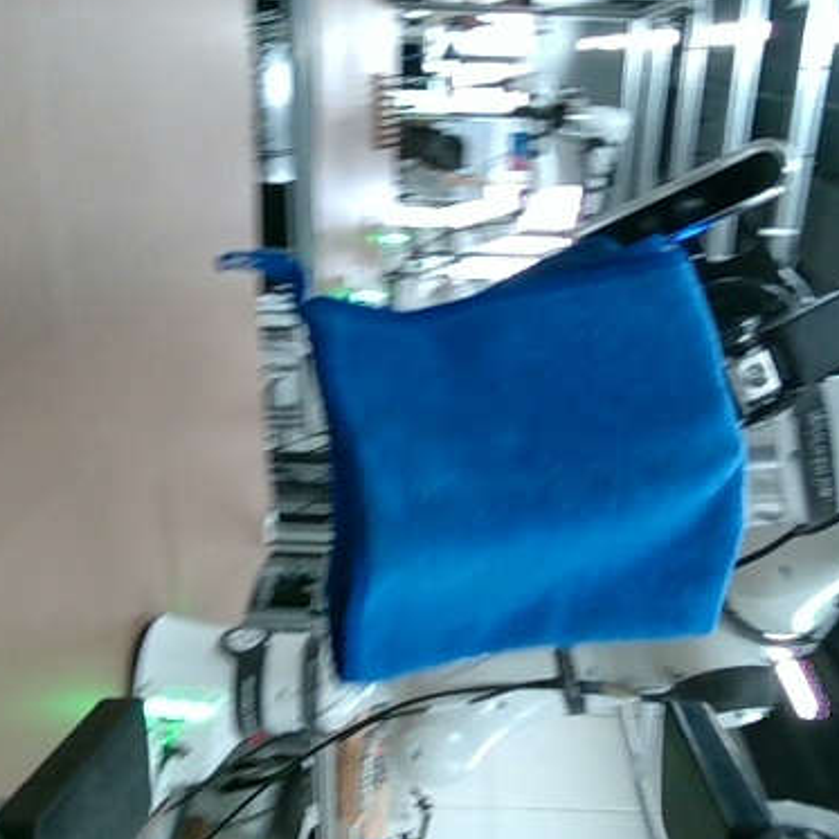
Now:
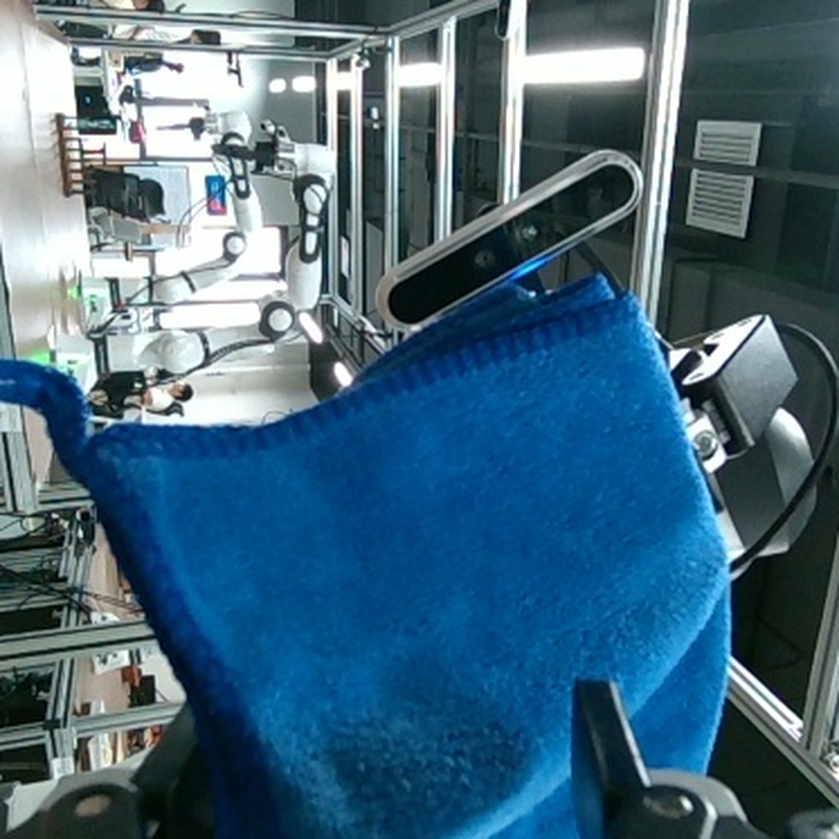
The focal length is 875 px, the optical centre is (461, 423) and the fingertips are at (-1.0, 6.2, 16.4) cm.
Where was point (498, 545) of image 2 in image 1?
[551, 405]
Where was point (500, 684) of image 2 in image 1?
[524, 480]
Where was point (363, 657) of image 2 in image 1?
[437, 444]
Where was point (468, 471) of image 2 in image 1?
[542, 356]
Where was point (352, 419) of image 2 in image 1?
[466, 313]
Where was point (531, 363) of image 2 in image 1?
[595, 290]
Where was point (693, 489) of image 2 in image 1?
[716, 397]
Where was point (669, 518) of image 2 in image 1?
[690, 412]
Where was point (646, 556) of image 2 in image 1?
[663, 434]
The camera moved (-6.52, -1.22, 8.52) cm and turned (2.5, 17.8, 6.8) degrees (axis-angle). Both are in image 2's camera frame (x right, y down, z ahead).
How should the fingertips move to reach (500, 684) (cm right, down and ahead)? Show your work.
In image 1: (524, 480)
Lens distortion: small
Without the rotation = (524, 480) rotated by (-2.5, -17.8, -6.8) degrees = (257, 529)
Disparity in x = 257 - 500 = -243 px
Pixels from centre = 257 - 461 = -204 px
Depth = (focal length · move right - pixels from centre · move ahead) / disparity = (875 · (-6.52) - (-204) · 8.52) / (-243) = (-5705 - (-1738.08)) / (-243) = -3966.92 / (-243) = 16.3 cm
Right of the camera = (x - centre x) · depth / focal length = (500 - 461) · 16.3 / 875 = 0.7 cm
Down from the camera = (y - centre y) · depth / focal length = (684 - 423) · 16.3 / 875 = 4.9 cm
Offset = (right, down, depth) - fingertips = (0.7, 4.9, 16.3) - (-1.0, 6.2, 16.4) = (1.7, -1.3, -0.1) cm
Would the fingertips close on that exact spot? maybe
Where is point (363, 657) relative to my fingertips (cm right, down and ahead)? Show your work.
In image 1: (437, 444)
Lens distortion: small
Without the rotation = (437, 444) rotated by (-2.5, -17.8, -6.8) degrees = (159, 505)
Disparity in x = 159 - 363 = -204 px
Pixels from centre = 159 - 461 = -302 px
Depth = (focal length · move right - pixels from centre · move ahead) / disparity = (875 · (-6.52) - (-302) · 8.52) / (-204) = (-5705 - (-2573.04)) / (-204) = -3131.96 / (-204) = 15.4 cm
Right of the camera = (x - centre x) · depth / focal length = (363 - 461) · 15.4 / 875 = -1.7 cm
Down from the camera = (y - centre y) · depth / focal length = (657 - 423) · 15.4 / 875 = 4.1 cm
Offset = (right, down, depth) - fingertips = (-1.7, 4.1, 15.4) - (-1.0, 6.2, 16.4) = (-0.7, -2.1, -1.0) cm
Would the fingertips close on that exact spot? no
